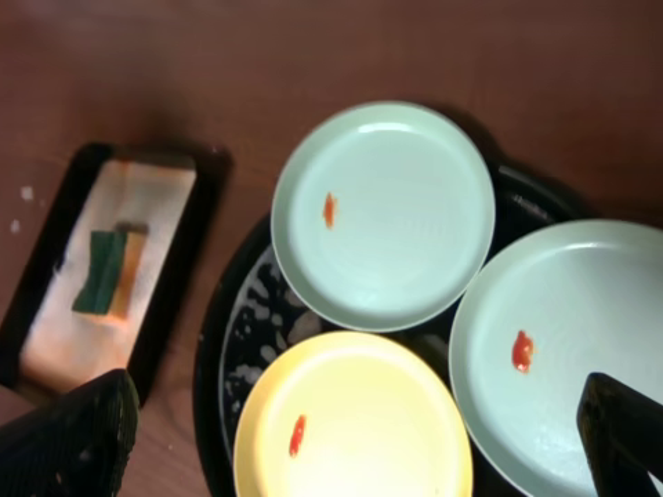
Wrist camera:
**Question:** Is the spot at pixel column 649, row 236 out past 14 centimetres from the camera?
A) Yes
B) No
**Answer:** A

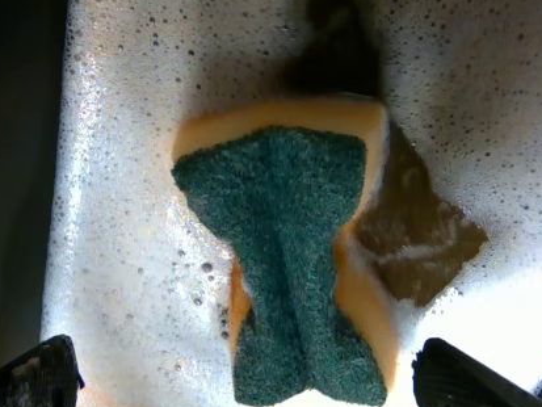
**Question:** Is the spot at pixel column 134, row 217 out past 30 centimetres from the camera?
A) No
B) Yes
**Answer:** A

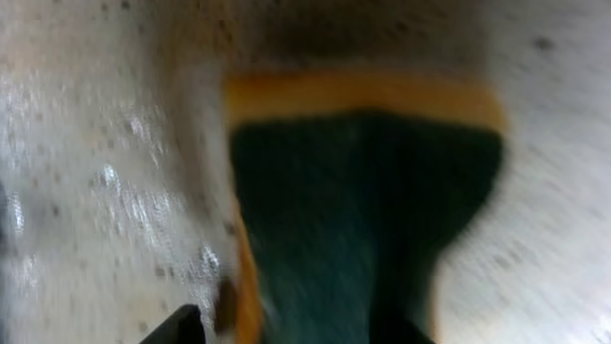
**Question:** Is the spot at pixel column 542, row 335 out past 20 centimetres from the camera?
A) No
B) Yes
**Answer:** A

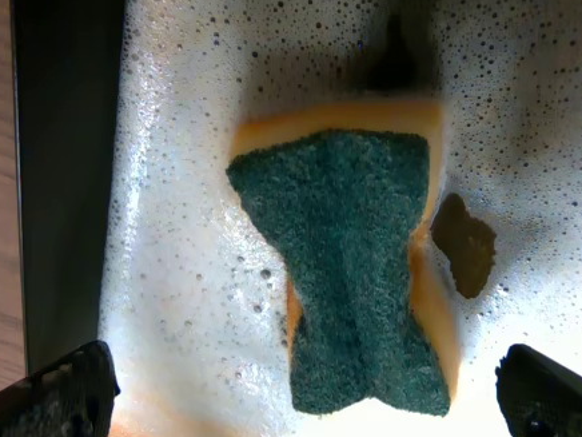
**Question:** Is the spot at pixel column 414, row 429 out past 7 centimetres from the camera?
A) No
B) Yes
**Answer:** B

